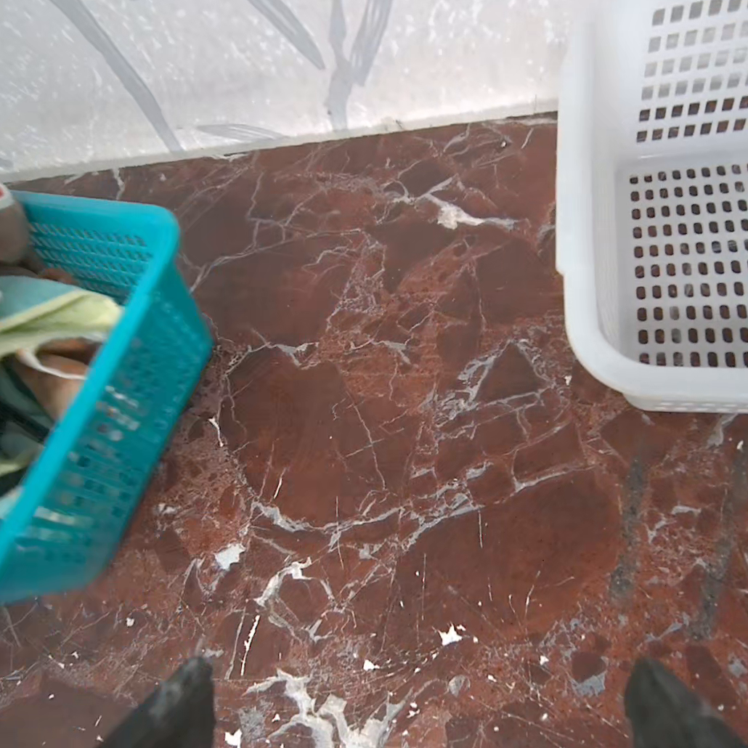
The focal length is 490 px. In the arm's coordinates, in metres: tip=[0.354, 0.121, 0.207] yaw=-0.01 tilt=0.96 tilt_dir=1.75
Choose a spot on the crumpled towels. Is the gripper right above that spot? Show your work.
Crumpled towels: pixel (59, 314)
Where the gripper would land: (505, 669)
Offset right in the image ≈ -0.265 m
Offset up in the image ≈ 0.196 m
Image right, in the arm's axes = (cos(yaw), sin(yaw)) = (cos(-0.01), sin(-0.01)) = (1.000, -0.010)
Image up, in the arm's axes = (-sin(yaw), cos(yaw)) = (0.010, 1.000)
Move = offset right × image right + offset up × image up = -0.265 × (1.000, -0.010) + 0.196 × (0.010, 1.000) = (-0.263, 0.199) m
Target = tip + move = (0.354, 0.121) + (-0.263, 0.199) = (0.091, 0.320) m
Distance to move = √((-0.263)² + 0.199²) = 0.330 m
Lined up (within 0.02 m)? 0.330 ≥ 0.02, so no
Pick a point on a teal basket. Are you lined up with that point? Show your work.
Teal basket: pixel (129, 428)
Where the gripper would land: (505, 669)
Offset right in the image ≈ -0.236 m
Offset up in the image ≈ 0.138 m
Image right, in the arm's axes = (cos(yaw), sin(yaw)) = (cos(-0.01), sin(-0.01)) = (1.000, -0.010)
Image up, in the arm's axes = (-sin(yaw), cos(yaw)) = (0.010, 1.000)
Move = offset right × image right + offset up × image up = -0.236 × (1.000, -0.010) + 0.138 × (0.010, 1.000) = (-0.235, 0.140) m
Target = tip + move = (0.354, 0.121) + (-0.235, 0.140) = (0.119, 0.261) m
Distance to move = √((-0.235)² + 0.140²) = 0.274 m
Lined up (within 0.02 m)? 0.274 ≥ 0.02, so no
